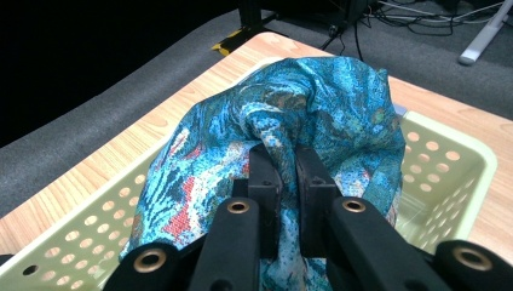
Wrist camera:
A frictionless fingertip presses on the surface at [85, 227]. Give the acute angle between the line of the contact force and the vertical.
86 deg
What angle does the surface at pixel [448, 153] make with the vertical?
7 deg
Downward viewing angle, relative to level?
53 deg
